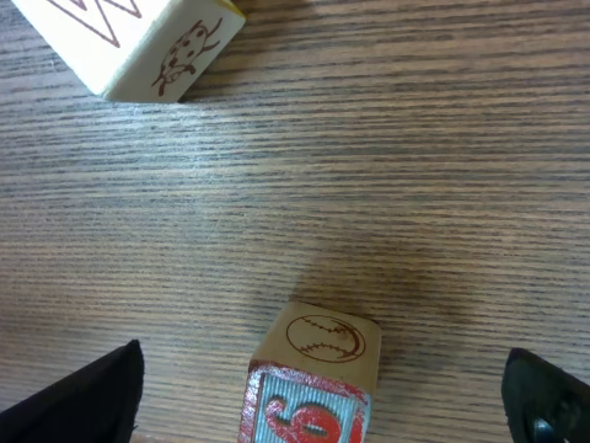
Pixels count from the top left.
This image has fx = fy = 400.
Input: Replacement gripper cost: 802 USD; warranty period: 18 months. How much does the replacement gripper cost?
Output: 802 USD
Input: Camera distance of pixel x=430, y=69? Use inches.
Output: ~3.8 in
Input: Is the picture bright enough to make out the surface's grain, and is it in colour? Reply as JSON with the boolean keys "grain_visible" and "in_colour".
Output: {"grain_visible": true, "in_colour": true}
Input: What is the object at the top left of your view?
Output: A toy block with printed designs
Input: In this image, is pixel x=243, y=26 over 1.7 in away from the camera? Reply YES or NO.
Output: YES
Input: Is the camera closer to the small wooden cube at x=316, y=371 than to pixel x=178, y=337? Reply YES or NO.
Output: YES
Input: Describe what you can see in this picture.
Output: Two decorated toy blocks sit on a dark wood-grain surface, one at the top left and one at the bottom with a baseball drawing on it, with black gripper fingers at the lower corners.
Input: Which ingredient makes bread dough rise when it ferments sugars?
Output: Yeast
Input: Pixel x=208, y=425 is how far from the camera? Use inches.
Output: ~5.6 in
